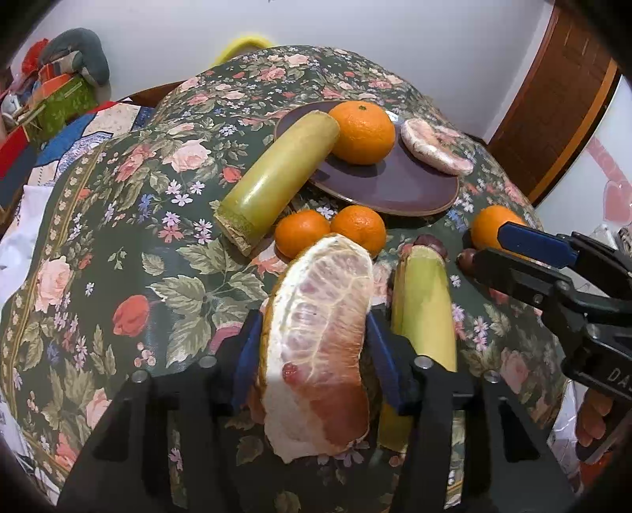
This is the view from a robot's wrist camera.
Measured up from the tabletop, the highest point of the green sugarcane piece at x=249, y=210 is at 55 millimeters.
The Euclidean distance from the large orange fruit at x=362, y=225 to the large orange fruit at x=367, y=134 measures 89 millimeters.
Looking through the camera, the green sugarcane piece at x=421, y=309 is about 109 millimeters away.
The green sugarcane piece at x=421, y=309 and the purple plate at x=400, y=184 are 142 millimeters apart.
